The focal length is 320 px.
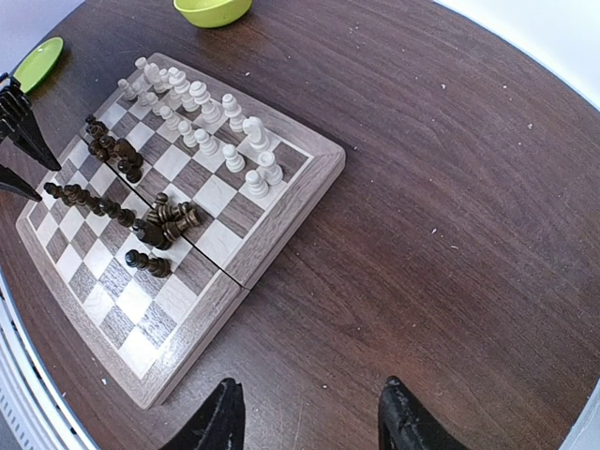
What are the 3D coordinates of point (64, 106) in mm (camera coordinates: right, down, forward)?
(-368, -178, 368)

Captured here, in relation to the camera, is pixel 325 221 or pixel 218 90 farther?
pixel 218 90

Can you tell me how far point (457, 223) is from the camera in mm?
264

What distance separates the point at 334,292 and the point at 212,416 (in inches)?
7.68

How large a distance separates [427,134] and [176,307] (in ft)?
0.922

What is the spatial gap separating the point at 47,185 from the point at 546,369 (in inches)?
20.02

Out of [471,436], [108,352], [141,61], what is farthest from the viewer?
[141,61]

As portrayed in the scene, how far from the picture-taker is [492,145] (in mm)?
285

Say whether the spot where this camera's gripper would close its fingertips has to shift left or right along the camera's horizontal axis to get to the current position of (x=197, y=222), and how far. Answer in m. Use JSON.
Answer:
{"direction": "left", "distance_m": 0.088}

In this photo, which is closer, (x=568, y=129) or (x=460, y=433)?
(x=460, y=433)

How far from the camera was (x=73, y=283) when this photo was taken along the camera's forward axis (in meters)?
0.252

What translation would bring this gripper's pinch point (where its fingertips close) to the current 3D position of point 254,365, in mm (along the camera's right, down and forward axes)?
(-43, 63, 151)

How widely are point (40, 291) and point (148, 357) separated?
192mm

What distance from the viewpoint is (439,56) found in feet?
1.074

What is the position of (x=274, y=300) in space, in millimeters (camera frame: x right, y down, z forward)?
(-25, 64, 259)

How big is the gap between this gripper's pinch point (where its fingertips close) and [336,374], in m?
0.160

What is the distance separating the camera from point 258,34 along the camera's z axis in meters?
0.362

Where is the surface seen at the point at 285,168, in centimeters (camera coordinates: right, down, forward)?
(-1.6, -4.6, 26.7)

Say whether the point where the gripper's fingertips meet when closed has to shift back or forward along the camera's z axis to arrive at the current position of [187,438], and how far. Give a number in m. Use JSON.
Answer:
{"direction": "back", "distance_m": 0.034}

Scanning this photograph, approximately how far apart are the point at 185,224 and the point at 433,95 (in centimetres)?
28.3

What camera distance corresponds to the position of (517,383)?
213 mm

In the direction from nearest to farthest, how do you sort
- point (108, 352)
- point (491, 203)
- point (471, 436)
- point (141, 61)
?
1. point (471, 436)
2. point (108, 352)
3. point (491, 203)
4. point (141, 61)

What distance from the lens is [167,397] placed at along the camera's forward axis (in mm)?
237

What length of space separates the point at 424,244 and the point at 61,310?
37.9 cm

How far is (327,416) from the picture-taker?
0.225 m

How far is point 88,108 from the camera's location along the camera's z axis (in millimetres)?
357

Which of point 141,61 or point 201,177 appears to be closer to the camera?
point 201,177
